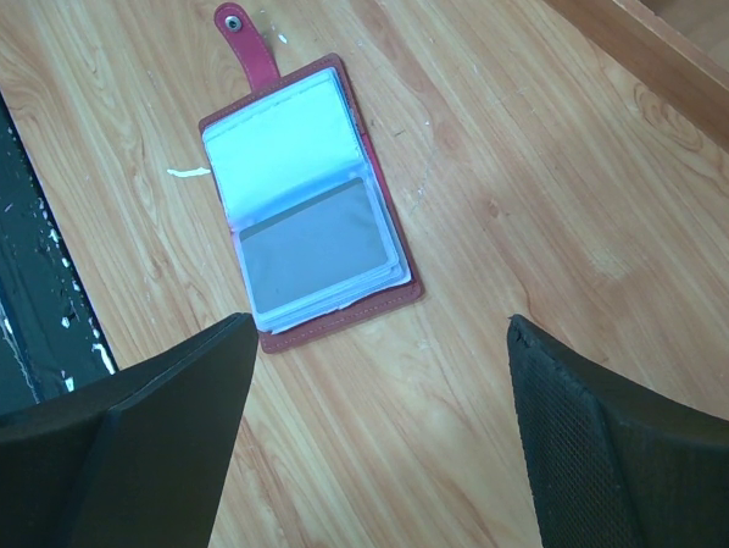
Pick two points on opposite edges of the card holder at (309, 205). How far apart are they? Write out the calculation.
Physical size: about 20.6 cm
Opposite edges: (234, 4), (345, 326)
Apparent size = sqrt((345 - 234)^2 + (326 - 4)^2) = 341 px
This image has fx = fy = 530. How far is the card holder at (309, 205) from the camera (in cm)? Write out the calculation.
Depth = focal length * physical size / apparent size = 530 * 20.6 / 341 = 32.0 cm
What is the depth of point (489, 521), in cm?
27.2
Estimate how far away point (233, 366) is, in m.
0.13
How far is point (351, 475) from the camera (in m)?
0.29
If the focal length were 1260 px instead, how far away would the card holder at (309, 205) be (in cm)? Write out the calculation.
Depth = focal length * physical size / apparent size = 1260 * 20.6 / 341 = 76.1 cm
